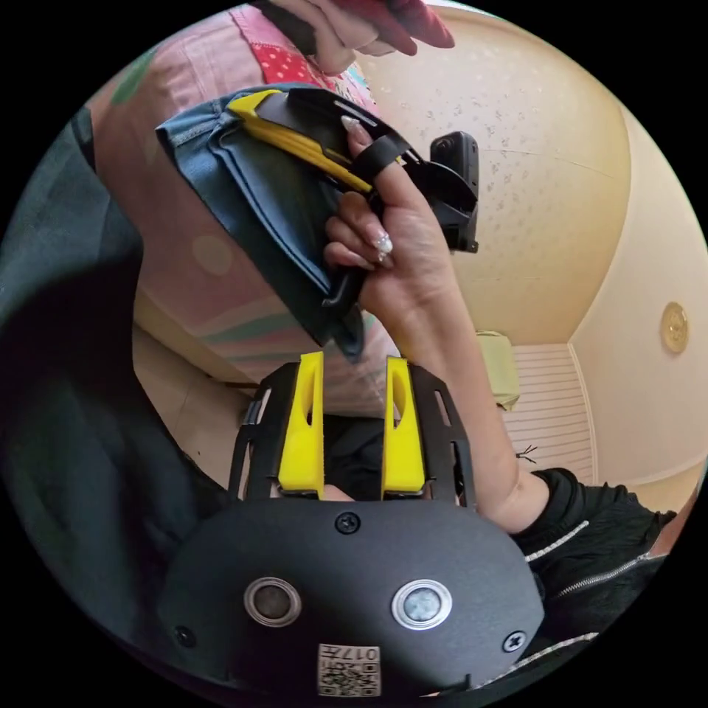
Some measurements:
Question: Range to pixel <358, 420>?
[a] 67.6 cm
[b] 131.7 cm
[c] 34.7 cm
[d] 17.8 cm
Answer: a

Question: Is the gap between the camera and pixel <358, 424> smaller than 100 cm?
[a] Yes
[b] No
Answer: a

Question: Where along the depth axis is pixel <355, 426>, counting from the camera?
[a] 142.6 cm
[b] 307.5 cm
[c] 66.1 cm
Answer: c

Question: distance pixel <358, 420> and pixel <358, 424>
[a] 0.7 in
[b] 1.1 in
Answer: a

